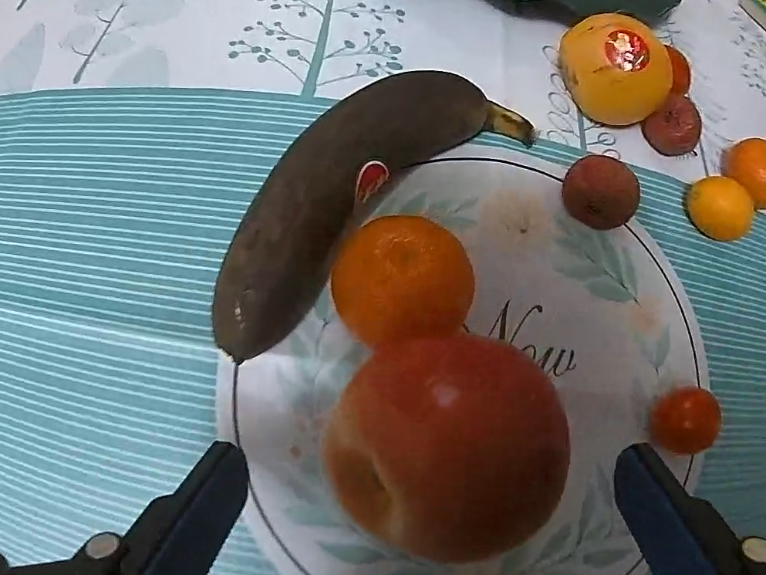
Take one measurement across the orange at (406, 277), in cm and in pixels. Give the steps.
Real size: about 4.5 cm
Edges: (330, 289), (472, 267)
Apparent size = sqrt((472 - 330)^2 + (289 - 267)^2) = 144 px
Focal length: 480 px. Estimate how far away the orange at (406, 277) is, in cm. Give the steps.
Depth = focal length * real size / apparent size = 480 * 4.5 / 144 = 15.0 cm
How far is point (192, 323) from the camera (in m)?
0.16
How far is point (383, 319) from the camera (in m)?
0.14
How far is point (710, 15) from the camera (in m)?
0.27
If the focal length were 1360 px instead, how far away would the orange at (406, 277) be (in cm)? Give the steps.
Depth = focal length * real size / apparent size = 1360 * 4.5 / 144 = 42.5 cm
